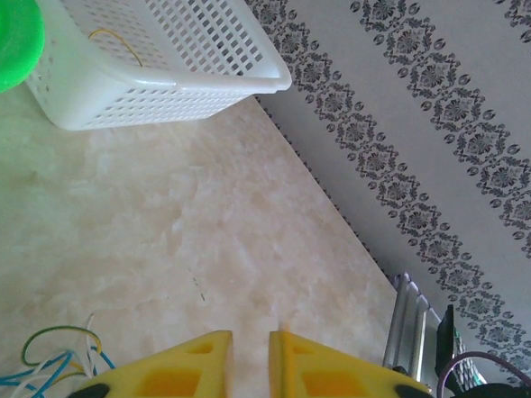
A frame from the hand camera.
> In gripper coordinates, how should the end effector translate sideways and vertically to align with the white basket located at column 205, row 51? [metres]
left: 0.054 meters; up: 0.067 meters
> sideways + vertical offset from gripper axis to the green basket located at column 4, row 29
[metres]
left: 0.120 meters; up: 0.080 meters
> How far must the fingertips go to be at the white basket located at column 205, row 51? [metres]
0.391 meters
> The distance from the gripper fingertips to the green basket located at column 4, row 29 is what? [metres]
0.190 meters
